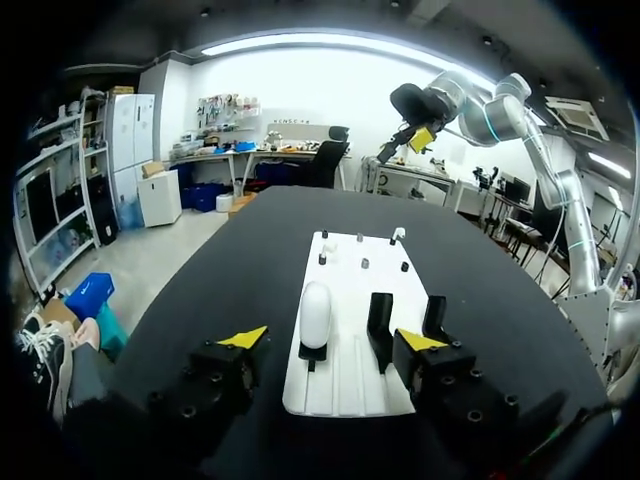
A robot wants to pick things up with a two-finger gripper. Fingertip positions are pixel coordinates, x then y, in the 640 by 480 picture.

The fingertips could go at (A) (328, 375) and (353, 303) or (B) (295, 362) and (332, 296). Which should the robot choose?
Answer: B

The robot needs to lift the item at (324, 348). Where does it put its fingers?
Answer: [[286, 326], [342, 331]]

